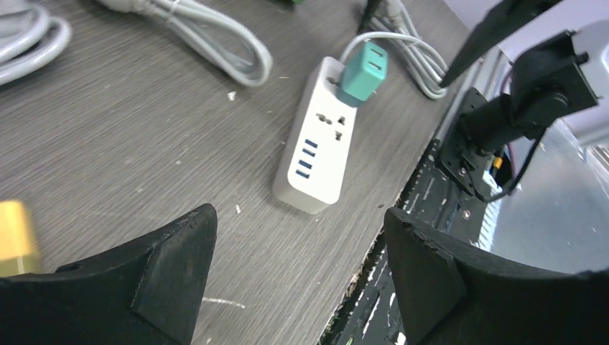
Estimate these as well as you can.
Prompt: Sweeping left in the camera image, does the gripper travel toward or away from the teal plug located at <364, 73>? Return JSON.
Response: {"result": "away from"}

Prompt: If someone viewed this photo upside down, would the teal plug located at <364, 73> look higher than the white power strip located at <307, 185> to them? Return JSON.
Response: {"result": "no"}

